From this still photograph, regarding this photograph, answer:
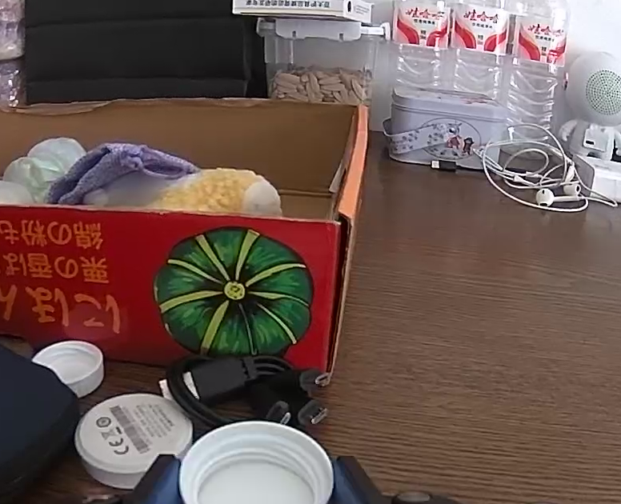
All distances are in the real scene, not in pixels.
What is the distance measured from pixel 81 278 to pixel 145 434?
2.70 inches

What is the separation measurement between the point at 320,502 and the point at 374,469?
7.4 centimetres

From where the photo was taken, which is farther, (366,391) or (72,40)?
(72,40)

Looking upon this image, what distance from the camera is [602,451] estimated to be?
0.201 metres

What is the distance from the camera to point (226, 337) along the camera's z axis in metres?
0.220

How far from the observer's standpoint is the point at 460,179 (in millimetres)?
506

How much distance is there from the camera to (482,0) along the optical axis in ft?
1.830

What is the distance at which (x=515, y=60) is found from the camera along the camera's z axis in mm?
568

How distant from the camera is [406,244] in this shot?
1.199ft

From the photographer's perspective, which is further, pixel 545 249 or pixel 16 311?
pixel 545 249

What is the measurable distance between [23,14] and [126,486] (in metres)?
0.589

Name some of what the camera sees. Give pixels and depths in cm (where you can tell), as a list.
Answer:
- white jar lid (256,493): 12.9 cm
- smaller white cap (70,365)
- yellow plush toy (216,193): 26.2 cm
- black cable (248,385)
- red cardboard box (48,281): 21.8 cm
- white round puck (134,438): 18.0 cm

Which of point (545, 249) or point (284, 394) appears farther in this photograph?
point (545, 249)

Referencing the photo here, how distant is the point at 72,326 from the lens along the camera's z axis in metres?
0.228

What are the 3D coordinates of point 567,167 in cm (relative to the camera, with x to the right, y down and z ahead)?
(23.2, -8.1, 50.0)

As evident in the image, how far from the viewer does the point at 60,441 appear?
169 millimetres

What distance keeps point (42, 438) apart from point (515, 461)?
16.1cm

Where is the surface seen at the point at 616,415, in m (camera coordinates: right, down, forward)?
(0.131, 0.064, 0.221)
